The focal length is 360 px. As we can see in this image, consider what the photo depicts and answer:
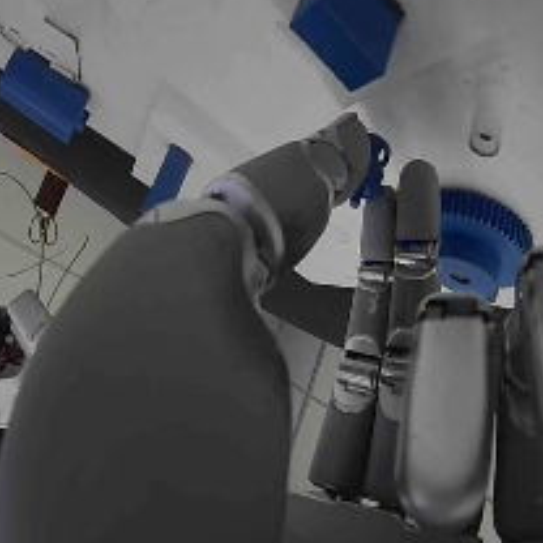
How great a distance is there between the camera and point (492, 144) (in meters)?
0.084

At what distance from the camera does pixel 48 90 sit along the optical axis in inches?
7.90

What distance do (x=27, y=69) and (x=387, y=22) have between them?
228mm

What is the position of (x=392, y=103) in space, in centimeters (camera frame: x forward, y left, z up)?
(11.2, -4.1, 4.7)

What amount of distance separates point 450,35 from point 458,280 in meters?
0.102

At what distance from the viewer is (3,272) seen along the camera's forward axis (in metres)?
1.327

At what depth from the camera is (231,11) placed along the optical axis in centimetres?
10.2

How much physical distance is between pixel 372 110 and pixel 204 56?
2.82 inches

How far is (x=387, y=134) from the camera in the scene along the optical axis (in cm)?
12.7

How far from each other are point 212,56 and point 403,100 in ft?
0.256

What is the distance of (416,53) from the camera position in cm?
8.2

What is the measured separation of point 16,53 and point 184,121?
0.432 feet

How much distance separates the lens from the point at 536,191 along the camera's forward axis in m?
0.105

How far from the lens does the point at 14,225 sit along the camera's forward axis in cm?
133.5

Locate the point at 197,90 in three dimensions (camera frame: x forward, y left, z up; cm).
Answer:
(16.6, 3.7, 7.2)

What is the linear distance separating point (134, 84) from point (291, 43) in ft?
0.411

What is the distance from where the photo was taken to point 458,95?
0.309 ft

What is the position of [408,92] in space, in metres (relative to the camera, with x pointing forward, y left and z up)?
(0.105, -0.044, 0.047)
